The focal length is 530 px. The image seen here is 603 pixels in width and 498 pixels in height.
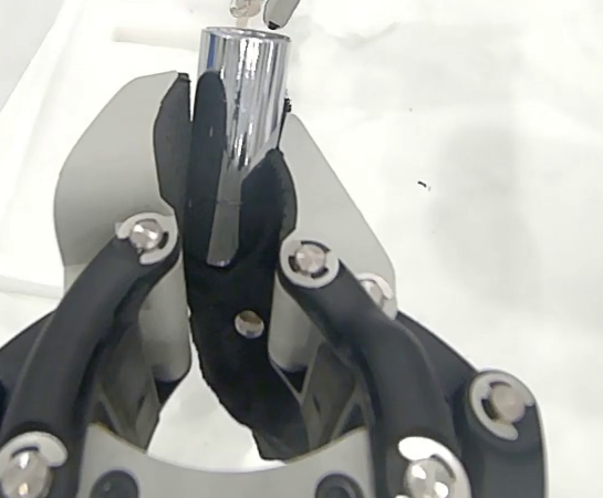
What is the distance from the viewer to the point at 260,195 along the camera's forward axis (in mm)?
117

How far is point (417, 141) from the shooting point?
496mm

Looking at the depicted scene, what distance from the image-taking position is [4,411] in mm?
75

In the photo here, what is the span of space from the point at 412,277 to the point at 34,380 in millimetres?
403

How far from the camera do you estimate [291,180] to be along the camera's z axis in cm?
10.9

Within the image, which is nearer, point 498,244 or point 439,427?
point 439,427

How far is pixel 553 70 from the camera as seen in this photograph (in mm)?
543

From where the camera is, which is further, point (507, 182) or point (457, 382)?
point (507, 182)

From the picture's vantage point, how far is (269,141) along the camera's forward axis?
117 millimetres

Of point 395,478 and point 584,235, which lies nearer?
point 395,478

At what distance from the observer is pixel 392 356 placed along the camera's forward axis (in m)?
0.082

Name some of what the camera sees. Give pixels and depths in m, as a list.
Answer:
- polished chrome cylinder [246,96]: 0.113 m

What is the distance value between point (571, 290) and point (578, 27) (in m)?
0.296

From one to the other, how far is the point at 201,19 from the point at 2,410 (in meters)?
0.463

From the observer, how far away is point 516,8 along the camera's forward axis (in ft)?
1.853

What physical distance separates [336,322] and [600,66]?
59.0cm

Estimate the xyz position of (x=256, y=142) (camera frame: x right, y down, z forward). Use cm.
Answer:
(-1.0, -2.3, 11.6)

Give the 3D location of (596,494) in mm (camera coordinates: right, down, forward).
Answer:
(204, 167, 427)
